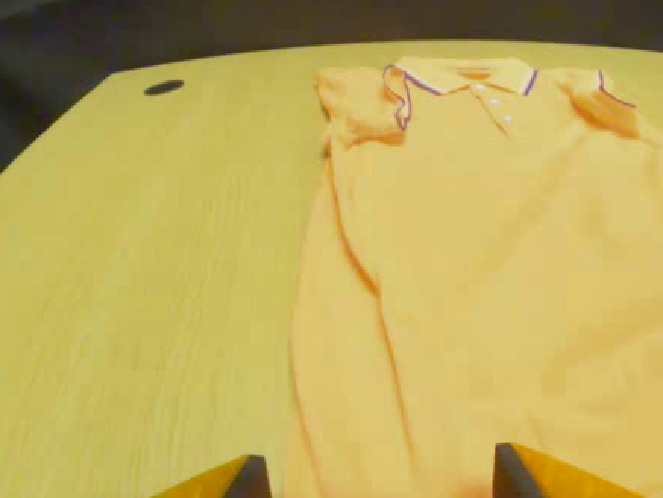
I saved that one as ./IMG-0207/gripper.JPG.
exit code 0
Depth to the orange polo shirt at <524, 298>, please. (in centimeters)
about 25.2 cm
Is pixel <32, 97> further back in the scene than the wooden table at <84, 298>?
yes
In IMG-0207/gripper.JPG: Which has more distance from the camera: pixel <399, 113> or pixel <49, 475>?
pixel <399, 113>
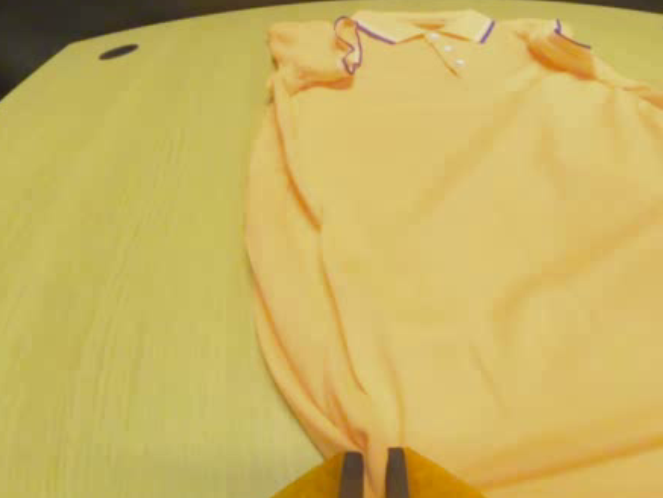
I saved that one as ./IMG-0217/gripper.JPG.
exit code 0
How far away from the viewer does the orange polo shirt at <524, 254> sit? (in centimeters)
about 22.9 cm
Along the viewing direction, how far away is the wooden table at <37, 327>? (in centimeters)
about 21.6 cm
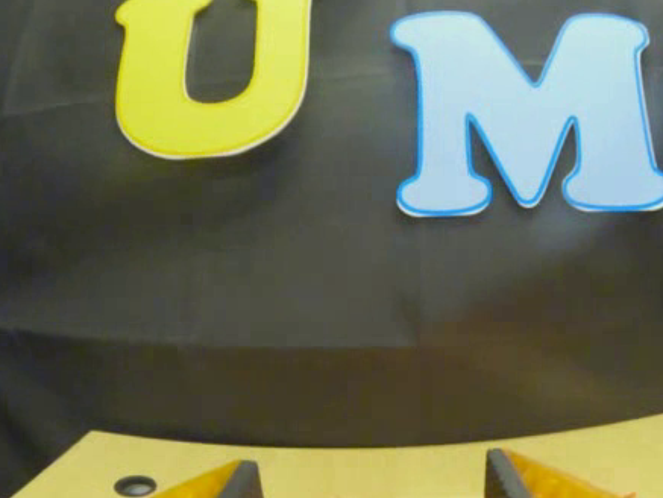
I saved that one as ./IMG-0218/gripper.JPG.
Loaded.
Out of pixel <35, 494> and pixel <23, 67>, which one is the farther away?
pixel <23, 67>
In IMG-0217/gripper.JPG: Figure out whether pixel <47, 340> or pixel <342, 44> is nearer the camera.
pixel <47, 340>
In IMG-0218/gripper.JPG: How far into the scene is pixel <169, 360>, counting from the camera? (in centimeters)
about 67.3 cm
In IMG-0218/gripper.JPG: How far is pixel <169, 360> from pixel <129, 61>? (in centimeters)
about 53.9 cm
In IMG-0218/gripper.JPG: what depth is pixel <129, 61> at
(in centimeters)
about 69.3 cm
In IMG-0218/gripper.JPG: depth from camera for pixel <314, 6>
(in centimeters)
about 66.8 cm
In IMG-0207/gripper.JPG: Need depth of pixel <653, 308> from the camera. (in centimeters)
about 22.8 cm
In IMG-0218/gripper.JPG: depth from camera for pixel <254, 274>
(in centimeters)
about 66.3 cm
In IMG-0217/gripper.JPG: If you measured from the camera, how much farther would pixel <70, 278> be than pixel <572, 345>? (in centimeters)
about 5.9 cm
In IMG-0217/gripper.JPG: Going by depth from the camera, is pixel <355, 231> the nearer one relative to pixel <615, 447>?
no
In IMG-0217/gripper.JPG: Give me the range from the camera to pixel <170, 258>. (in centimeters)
about 25.0 cm
